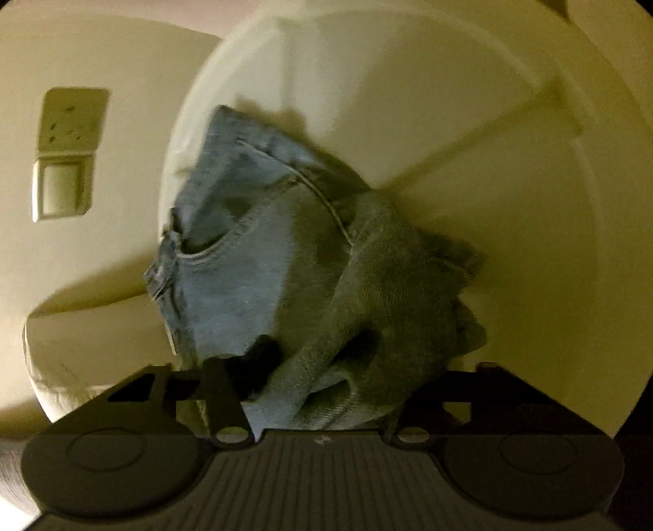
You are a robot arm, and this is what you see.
Operator: If you stretched a string from the point at (270, 507) straight to the point at (158, 102), how long would it be? A rough figure will do. Answer in a sentence.
Robot: They're about 515 millimetres apart.
Operator: How far apart are the point at (126, 192) and the point at (86, 290) in real space, point to point? A rough figure will do. Tell me briefly.
Robot: Close to 221 millimetres.
Operator: the depth at the point at (180, 41)? A rough figure will do. Tell me briefly.
Robot: Depth: 305 millimetres.
Operator: Which is closer: the point at (270, 507), the point at (100, 276)? Answer in a sentence.
Robot: The point at (270, 507) is in front.
